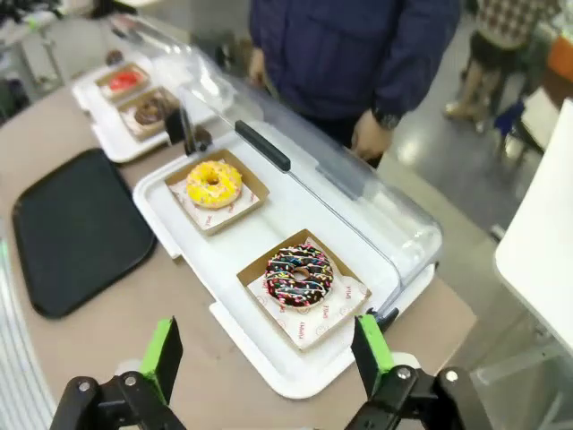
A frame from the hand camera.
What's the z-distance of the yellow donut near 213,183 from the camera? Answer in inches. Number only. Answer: 21.5
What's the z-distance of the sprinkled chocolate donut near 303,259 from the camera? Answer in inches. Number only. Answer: 17.3
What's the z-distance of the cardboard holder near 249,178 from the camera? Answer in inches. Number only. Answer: 21.6
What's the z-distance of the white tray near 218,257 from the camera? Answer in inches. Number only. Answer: 19.0
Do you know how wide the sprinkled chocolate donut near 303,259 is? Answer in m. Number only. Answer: 0.090
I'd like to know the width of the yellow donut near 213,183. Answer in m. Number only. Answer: 0.090
